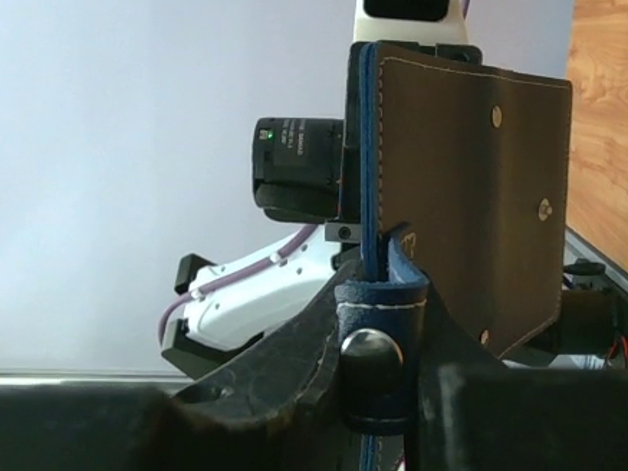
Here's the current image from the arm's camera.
Input: From the camera, how far is point (529, 157)? Measure in meters. Digits only.
Output: 0.202
Input: From the camera, how far is point (588, 178)? Measure in meters. Digits only.
Output: 0.647
Input: From the camera, how far is point (411, 286)? Measure in meters. Digits only.
Output: 0.111
Input: From the camera, how far is point (220, 348)? Measure in meters. Digits only.
Output: 0.546
Input: From the camera, how far is point (539, 218)? Measure in meters. Digits only.
Output: 0.214
